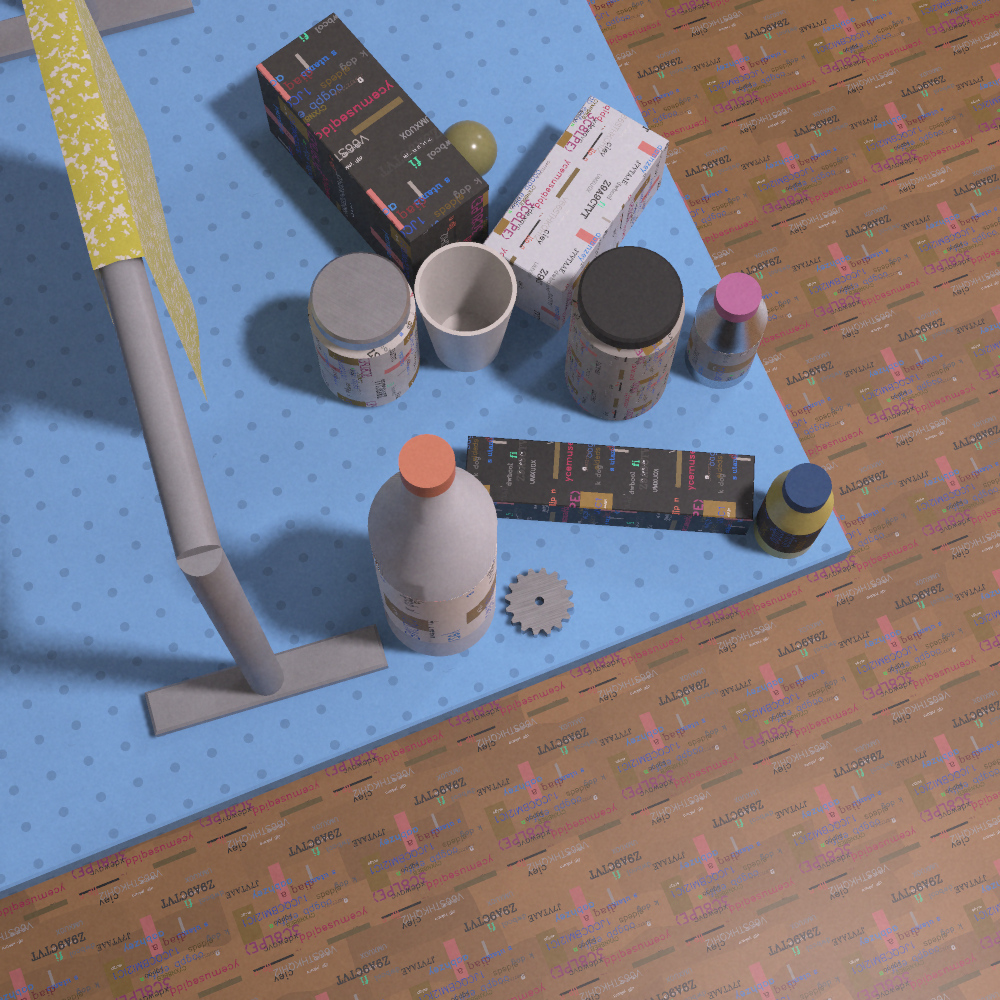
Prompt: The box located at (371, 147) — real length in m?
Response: 0.2

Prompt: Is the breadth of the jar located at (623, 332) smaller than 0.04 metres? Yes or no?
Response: no

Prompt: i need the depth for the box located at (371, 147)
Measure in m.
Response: 1.3

